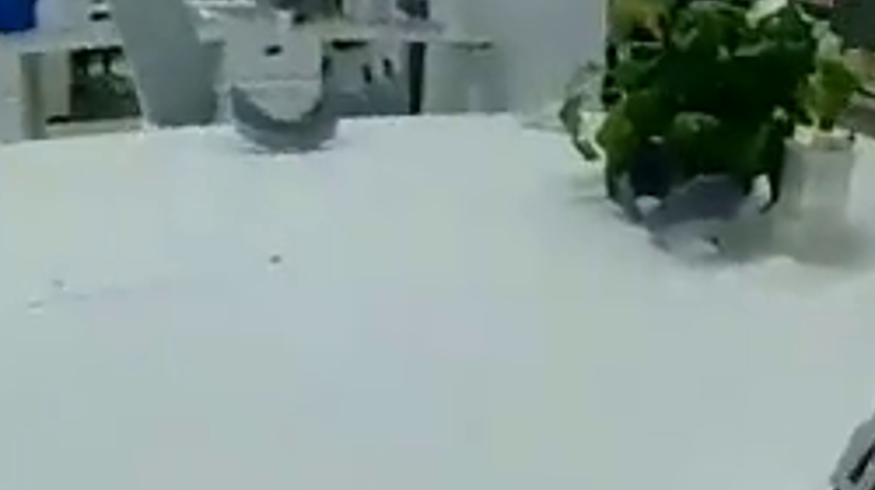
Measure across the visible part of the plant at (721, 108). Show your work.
Physical size ≈ 24.0 cm
Edge pixels: (633, 32), (782, 161)
Size in pixels = √((782 - 633)² + (161 - 32)²) = 197 px
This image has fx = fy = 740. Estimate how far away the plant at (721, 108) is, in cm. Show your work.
Distance = focal length × physical size / size in pixels = 740 × 24.0 / 197 = 90.2 cm
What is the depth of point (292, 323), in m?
0.527
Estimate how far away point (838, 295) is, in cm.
68.7
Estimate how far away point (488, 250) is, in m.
0.708
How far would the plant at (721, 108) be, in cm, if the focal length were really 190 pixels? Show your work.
Distance = focal length × physical size / size in pixels = 190 × 24.0 / 197 = 23.1 cm
